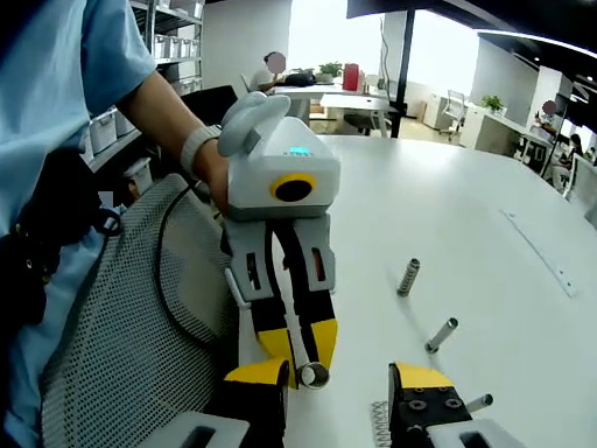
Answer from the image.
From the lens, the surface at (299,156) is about 0.134 m away.
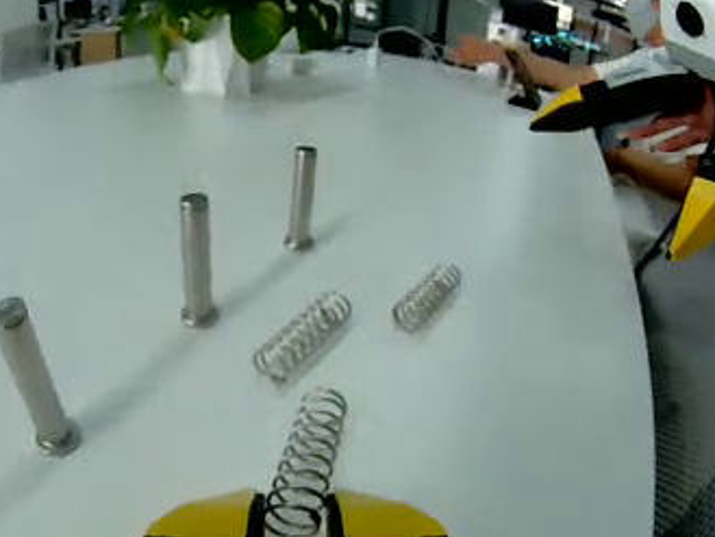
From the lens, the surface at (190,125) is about 0.471 m away.
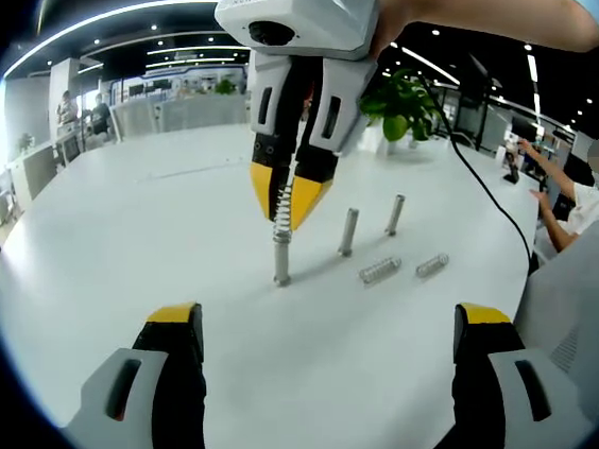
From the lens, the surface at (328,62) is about 0.103 m away.
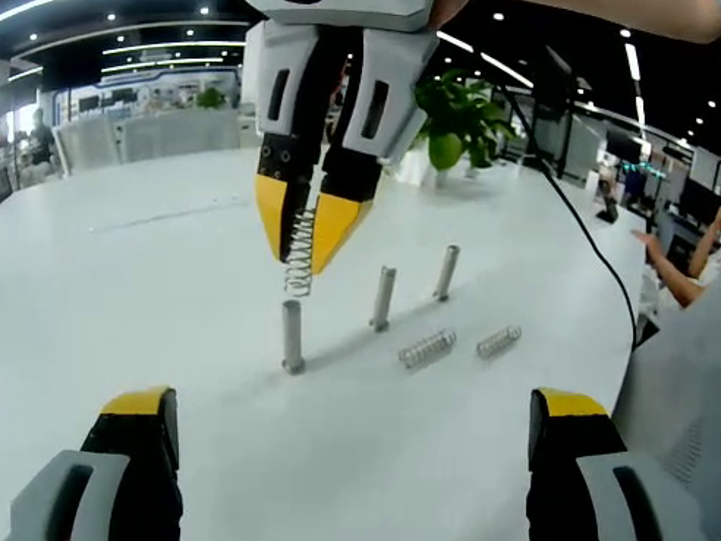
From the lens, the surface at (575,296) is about 0.347 m away.
